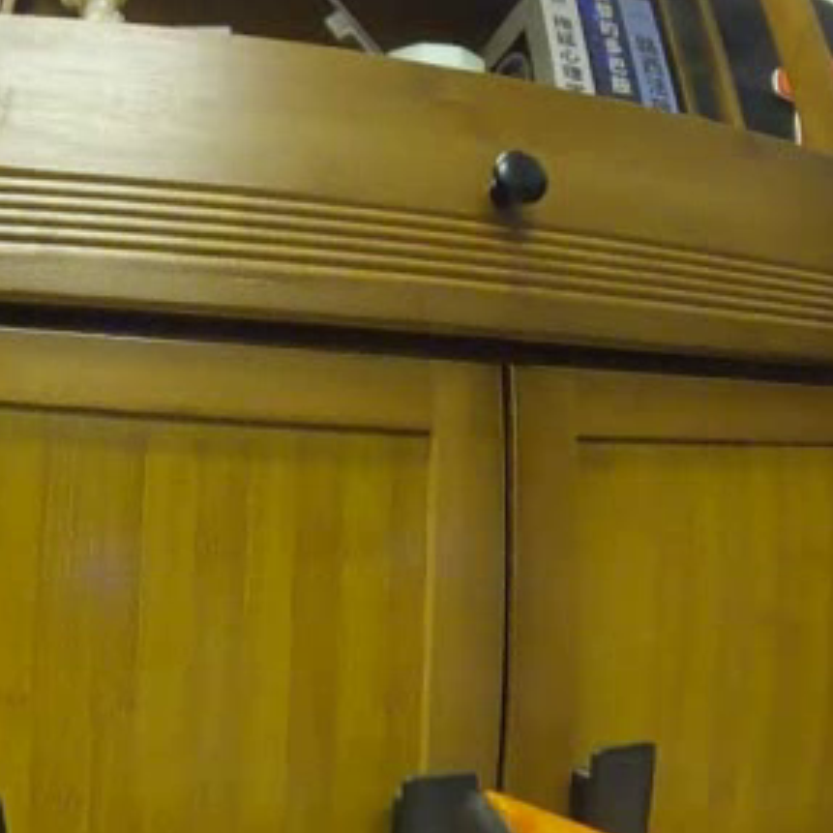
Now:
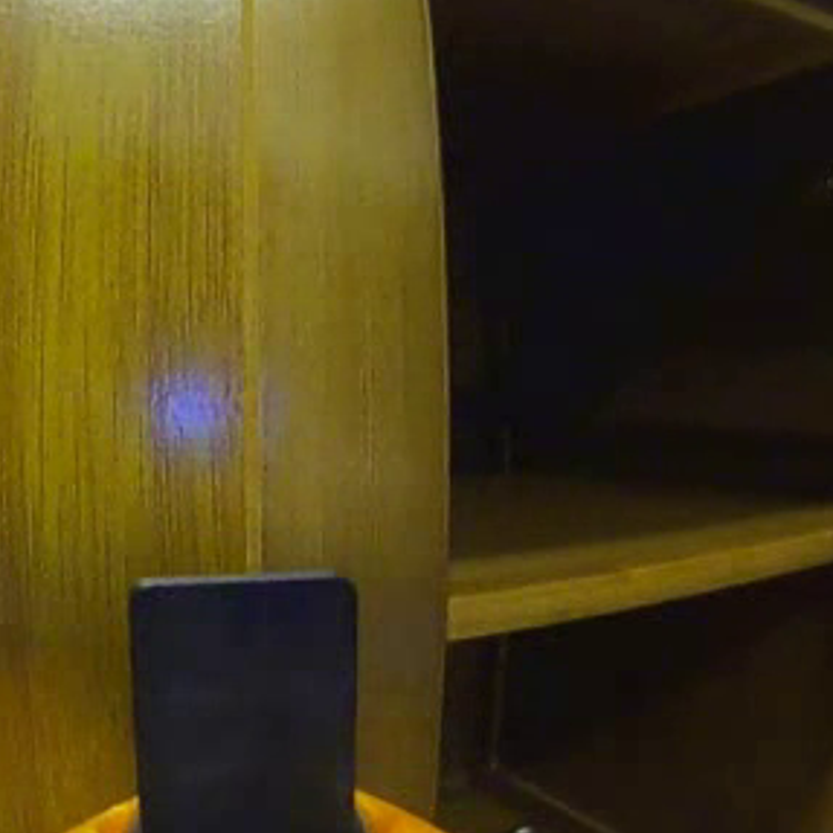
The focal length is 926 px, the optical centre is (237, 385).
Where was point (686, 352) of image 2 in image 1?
hidden
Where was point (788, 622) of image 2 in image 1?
hidden
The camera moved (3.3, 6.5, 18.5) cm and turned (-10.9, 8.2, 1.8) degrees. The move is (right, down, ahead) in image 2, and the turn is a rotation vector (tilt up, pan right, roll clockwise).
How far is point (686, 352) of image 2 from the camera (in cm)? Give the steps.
In image 1: hidden, so can't triangulate
Depth by eye ≈ 42.9 cm
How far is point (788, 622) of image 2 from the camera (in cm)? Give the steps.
In image 1: hidden, so can't triangulate
Depth by eye ≈ 36.4 cm
